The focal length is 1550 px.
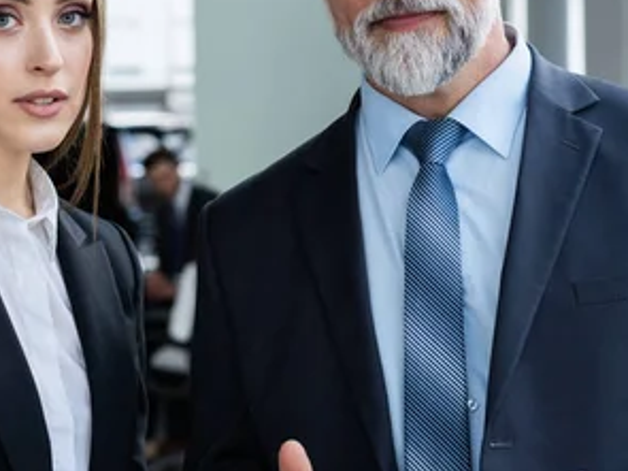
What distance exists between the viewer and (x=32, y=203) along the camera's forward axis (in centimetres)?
208

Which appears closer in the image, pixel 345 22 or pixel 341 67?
pixel 345 22

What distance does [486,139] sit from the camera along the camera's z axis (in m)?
1.93

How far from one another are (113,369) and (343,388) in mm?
328

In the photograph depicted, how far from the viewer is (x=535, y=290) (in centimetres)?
179

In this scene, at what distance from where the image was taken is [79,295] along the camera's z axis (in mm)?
2021

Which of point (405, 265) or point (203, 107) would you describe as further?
point (203, 107)

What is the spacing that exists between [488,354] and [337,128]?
397 mm

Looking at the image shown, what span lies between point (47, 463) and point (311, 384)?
33 cm

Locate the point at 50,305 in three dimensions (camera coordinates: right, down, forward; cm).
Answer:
(-34, 9, 200)

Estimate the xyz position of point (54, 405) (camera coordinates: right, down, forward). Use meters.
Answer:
(-0.32, 0.21, 1.92)

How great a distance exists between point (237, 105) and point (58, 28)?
12.2 feet

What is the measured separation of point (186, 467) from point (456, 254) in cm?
47

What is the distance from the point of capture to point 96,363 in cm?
198

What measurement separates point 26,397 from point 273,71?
12.7 ft

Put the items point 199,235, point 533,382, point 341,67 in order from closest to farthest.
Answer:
point 533,382 → point 199,235 → point 341,67

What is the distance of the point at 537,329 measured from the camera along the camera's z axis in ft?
5.89

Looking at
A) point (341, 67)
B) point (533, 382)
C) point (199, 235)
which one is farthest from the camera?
point (341, 67)

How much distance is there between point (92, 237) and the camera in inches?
84.6

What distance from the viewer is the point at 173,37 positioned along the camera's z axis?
62.8 ft

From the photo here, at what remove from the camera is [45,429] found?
6.09 ft

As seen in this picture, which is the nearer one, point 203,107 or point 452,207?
point 452,207

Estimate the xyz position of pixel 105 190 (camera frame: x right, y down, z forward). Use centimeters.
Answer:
(-61, -13, 452)
